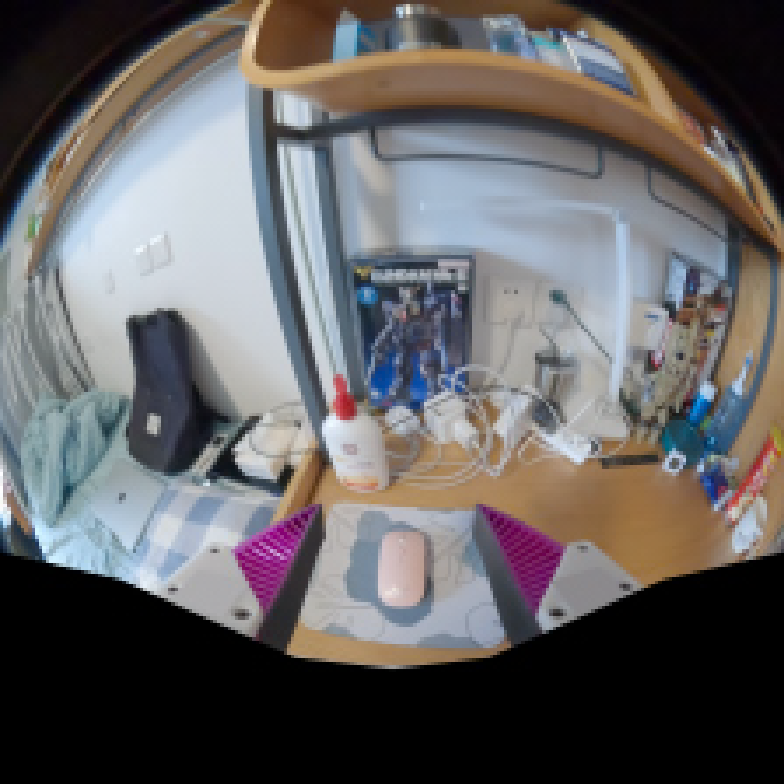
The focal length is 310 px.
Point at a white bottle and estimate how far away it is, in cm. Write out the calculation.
Position in the image: (351, 439)
Endpoints: (328, 442), (375, 427)
Size in the image = sqrt((375 - 328)**2 + (442 - 427)**2) = 49 px
Physical size ~ 6.8 cm
Depth = focal length * physical size / size in the image = 310 * 6.8 / 49 = 43.0 cm
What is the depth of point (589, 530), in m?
0.355
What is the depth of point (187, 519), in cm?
47.2
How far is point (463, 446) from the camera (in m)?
0.515
